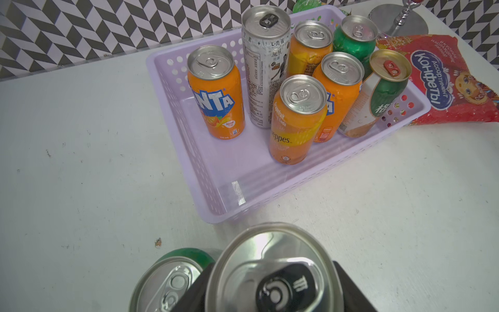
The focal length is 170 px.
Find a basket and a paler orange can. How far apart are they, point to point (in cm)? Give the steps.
Basket: pixel (194, 162), depth: about 21.6 cm
Paler orange can: pixel (297, 119), depth: about 19.7 cm
Difference across the image: about 13.1 cm
Depth difference = 21.6 - 19.7 = 1.9 cm
Total distance = sqrt(difference across the image^2 + depth difference^2) = sqrt(13.1^2 + 1.9^2) = 13.2 cm
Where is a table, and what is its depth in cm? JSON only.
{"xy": [80, 162], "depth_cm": 27.6}
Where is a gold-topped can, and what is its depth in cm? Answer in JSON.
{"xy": [383, 80], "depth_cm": 22.4}
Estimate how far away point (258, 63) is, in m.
0.208
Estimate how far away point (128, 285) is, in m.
0.221
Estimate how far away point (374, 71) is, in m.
0.226
